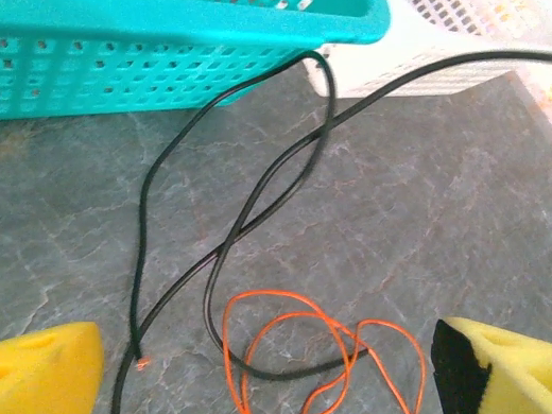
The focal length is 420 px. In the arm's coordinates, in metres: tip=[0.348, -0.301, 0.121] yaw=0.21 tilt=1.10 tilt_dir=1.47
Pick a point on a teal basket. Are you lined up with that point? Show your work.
Teal basket: pixel (155, 27)
Where the gripper would land if lowered vertically: (136, 390)
Offset right in the image ≈ -0.037 m, after correcting for the viewing angle (in raw pixels, the point is right of the landing spot)
Offset up in the image ≈ 0.086 m
Image right, in the arm's axes = (cos(yaw), sin(yaw)) = (cos(0.21), sin(0.21)) = (0.978, 0.208)
Image up, in the arm's axes = (-sin(yaw), cos(yaw)) = (-0.208, 0.978)
Move = offset right × image right + offset up × image up = -0.037 × (0.978, 0.208) + 0.086 × (-0.208, 0.978) = (-0.054, 0.076) m
New position = tip + move = (0.348, -0.301) + (-0.054, 0.076) = (0.294, -0.225) m
Distance to move = √((-0.054)² + 0.076²) = 0.093 m
Lined up (within 0.02 m)? 0.093 ≥ 0.02, so no
